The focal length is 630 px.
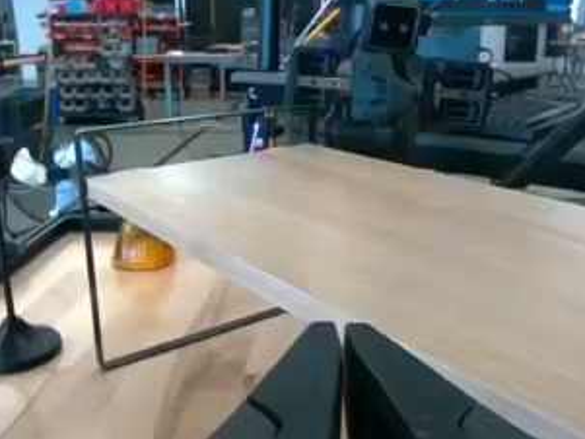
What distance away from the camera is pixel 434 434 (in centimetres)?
6.7

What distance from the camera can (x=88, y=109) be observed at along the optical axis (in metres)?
3.835

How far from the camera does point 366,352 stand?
9.1 cm

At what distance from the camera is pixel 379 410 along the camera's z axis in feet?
0.263

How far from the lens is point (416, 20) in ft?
1.782

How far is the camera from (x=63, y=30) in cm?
376.4
